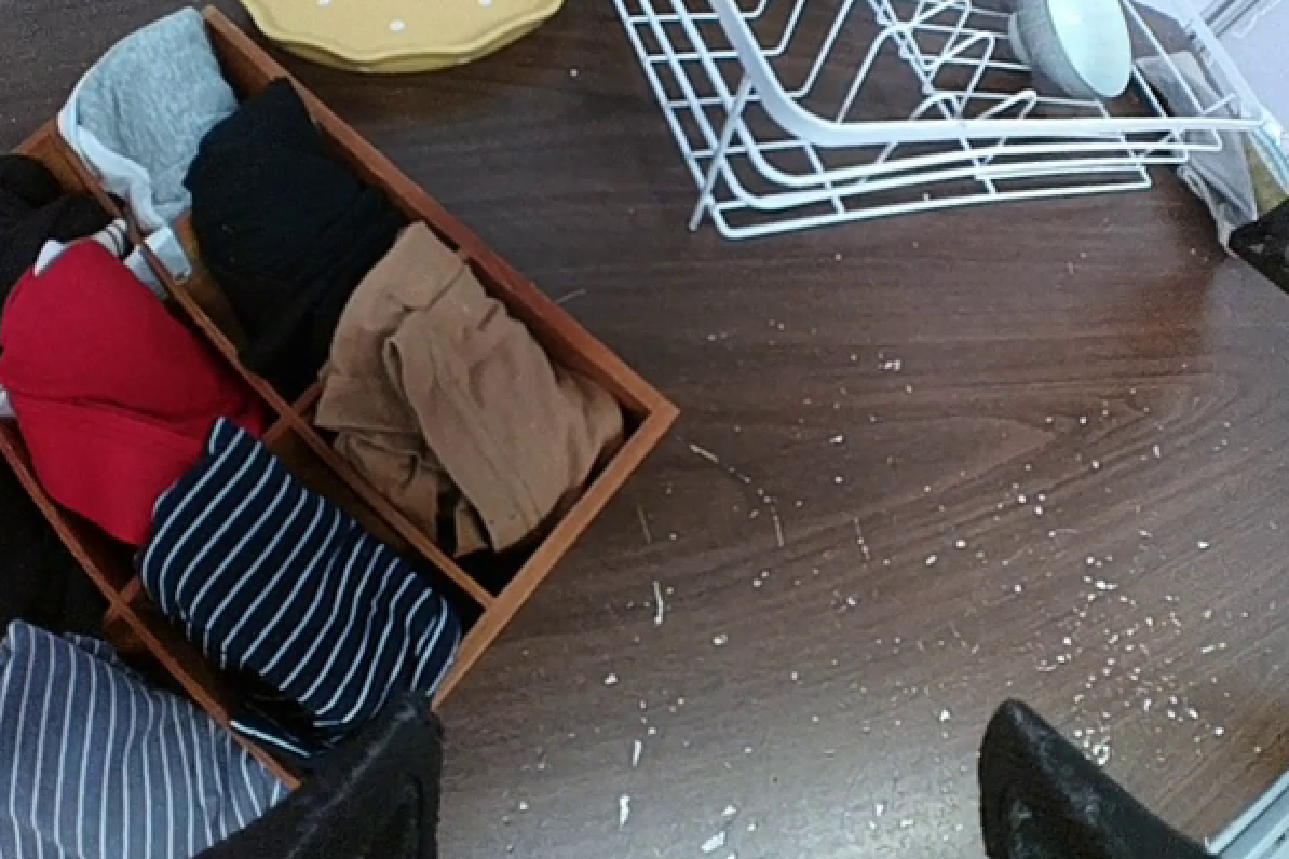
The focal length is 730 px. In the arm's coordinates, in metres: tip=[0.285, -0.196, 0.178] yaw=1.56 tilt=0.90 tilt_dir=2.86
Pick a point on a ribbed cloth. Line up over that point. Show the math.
Ribbed cloth: at (275, 581)
Going straight down, the gripper lands at: (568, 701)
Offset right in the image: about -0.090 m
Offset up in the image: about 0.026 m
Image right, in the arm's axes = (cos(yaw), sin(yaw)) = (cos(1.56), sin(1.56)) = (0.011, 1.000)
Image up, in the arm's axes = (-sin(yaw), cos(yaw)) = (-1.000, 0.011)
Move = offset right * image right + offset up * image up = -0.090 * (0.011, 1.000) + 0.026 * (-1.000, 0.011) = (-0.027, -0.090) m
Target = tip + move = (0.285, -0.196) + (-0.027, -0.090) = (0.258, -0.286) m
Length of the move = sqrt((-0.027)^2 + (-0.090)^2) = 0.094 m
Lined up already (within 0.02 m)? 0.094 >= 0.02, so no
